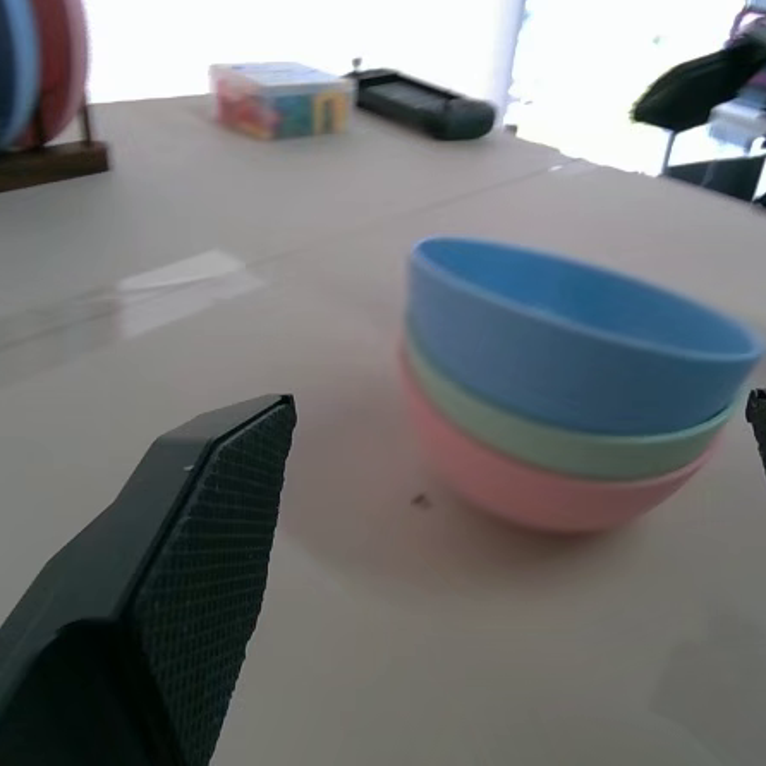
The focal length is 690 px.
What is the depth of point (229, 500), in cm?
7.6
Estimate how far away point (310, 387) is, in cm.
32.6
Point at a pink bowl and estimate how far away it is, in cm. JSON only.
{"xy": [536, 498], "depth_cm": 22.9}
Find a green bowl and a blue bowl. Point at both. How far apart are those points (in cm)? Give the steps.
Green bowl: pixel (565, 452), depth: about 21.5 cm
Blue bowl: pixel (577, 346), depth: about 20.0 cm
Difference across the image: about 3.3 cm
Depth difference = 21.5 - 20.0 = 1.5 cm
Distance = sqrt(difference across the image^2 + depth difference^2) = sqrt(3.3^2 + 1.5^2) = 3.6 cm
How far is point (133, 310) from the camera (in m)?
0.37
